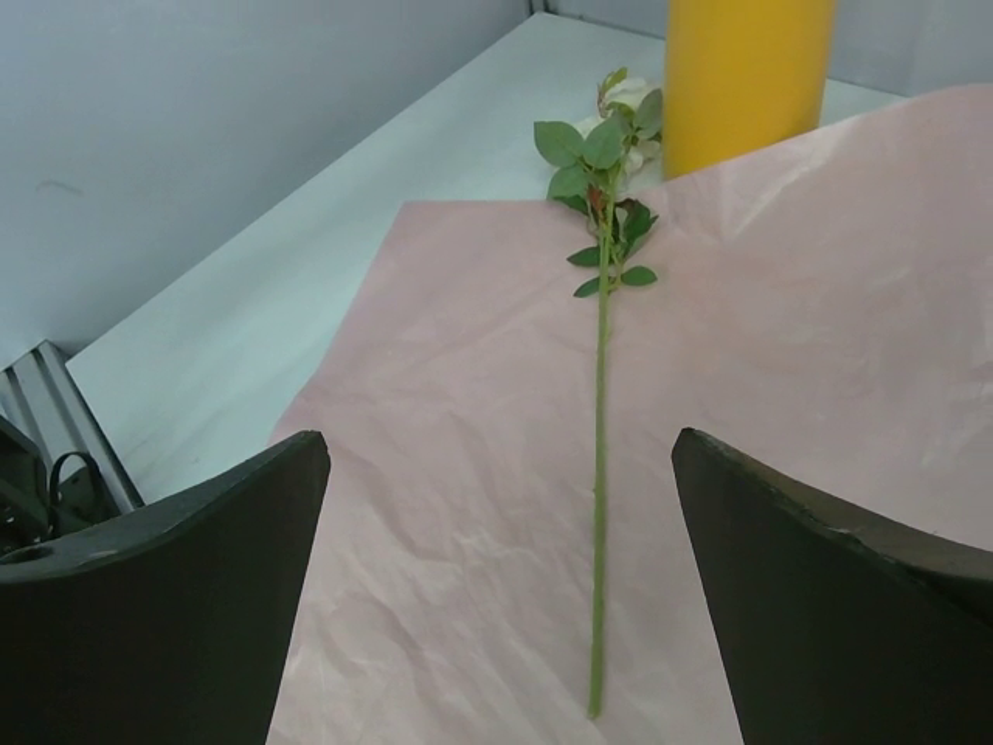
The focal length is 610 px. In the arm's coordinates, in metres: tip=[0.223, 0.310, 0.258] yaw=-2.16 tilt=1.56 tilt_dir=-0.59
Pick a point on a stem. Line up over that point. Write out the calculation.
Stem: at (595, 705)
Going straight down, the gripper lands at: (609, 660)
Gap right in the picture ≈ -0.011 m
Gap up in the picture ≈ -0.022 m
Picture right, in the arm's axes = (cos(yaw), sin(yaw)) = (cos(-2.16), sin(-2.16)) = (-0.556, -0.831)
Picture up, in the arm's axes = (-sin(yaw), cos(yaw)) = (0.831, -0.556)
Move = gap right * picture right + gap up * picture up = -0.011 * (-0.556, -0.831) + (-0.022) * (0.831, -0.556) = (-0.012, 0.021) m
Target = tip + move = (0.223, 0.310) + (-0.012, 0.021) = (0.211, 0.331) m
Length of the move = sqrt((-0.012)^2 + 0.021^2) = 0.024 m
Lined up already (within 0.02 m)? 0.024 >= 0.02, so no
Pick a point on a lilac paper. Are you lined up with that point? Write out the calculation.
Lilac paper: at (812, 329)
Going straight down, the gripper lands at: (609, 660)
Gap right in the picture ≈ 0.161 m
Gap up in the picture ≈ 0.193 m
Picture right, in the arm's axes = (cos(yaw), sin(yaw)) = (cos(-2.16), sin(-2.16)) = (-0.556, -0.831)
Picture up, in the arm's axes = (-sin(yaw), cos(yaw)) = (0.831, -0.556)
Move = gap right * picture right + gap up * picture up = 0.161 * (-0.556, -0.831) + 0.193 * (0.831, -0.556) = (0.071, -0.241) m
Target = tip + move = (0.223, 0.310) + (0.071, -0.241) = (0.294, 0.069) m
Length of the move = sqrt(0.071^2 + (-0.241)^2) = 0.251 m
Lined up (within 0.02 m)? 0.251 >= 0.02, so no
